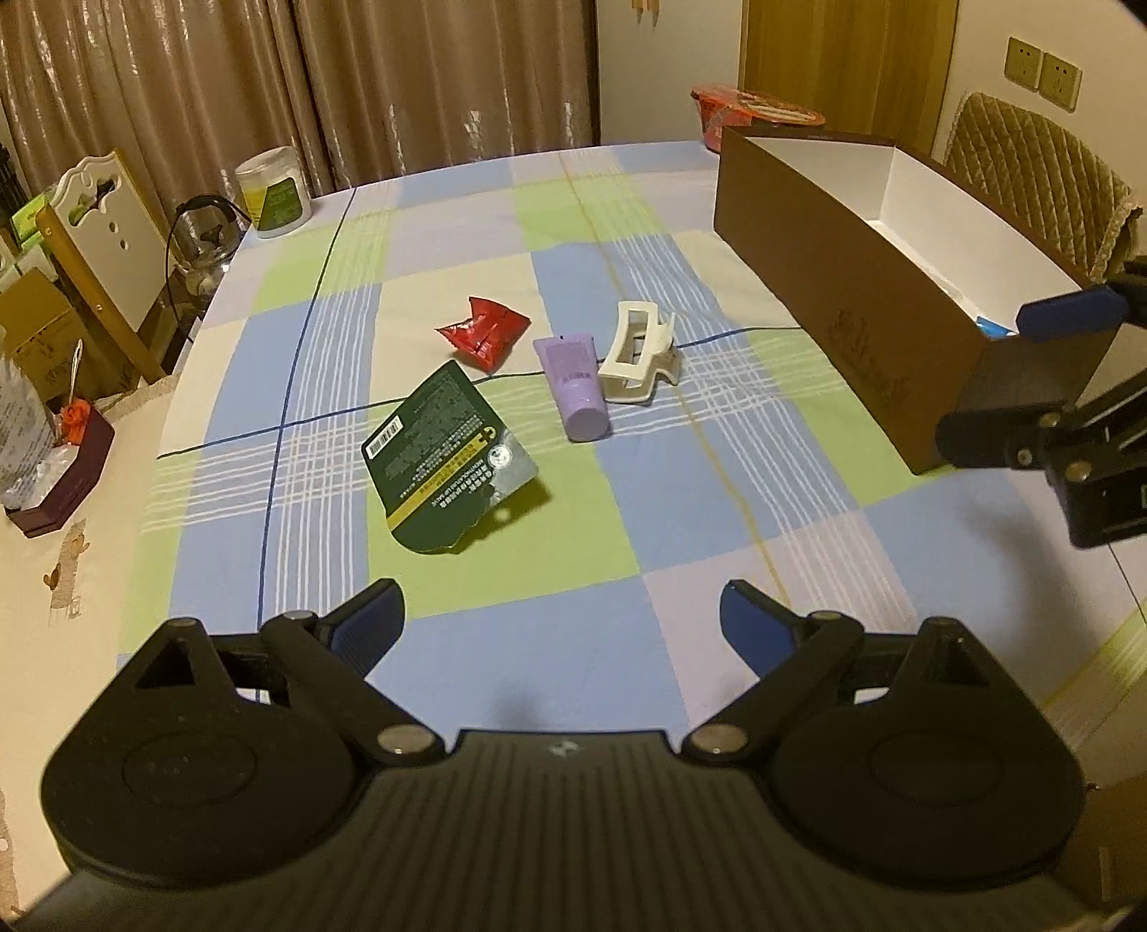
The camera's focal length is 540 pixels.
Q: Would swinging the camera right bring the brown box at (874, 247) closer to the middle of the image?
A: yes
Q: With pixel columns counted from the left edge, is the centre column minus the brown box at (874, 247)'s column negative or positive?
A: negative
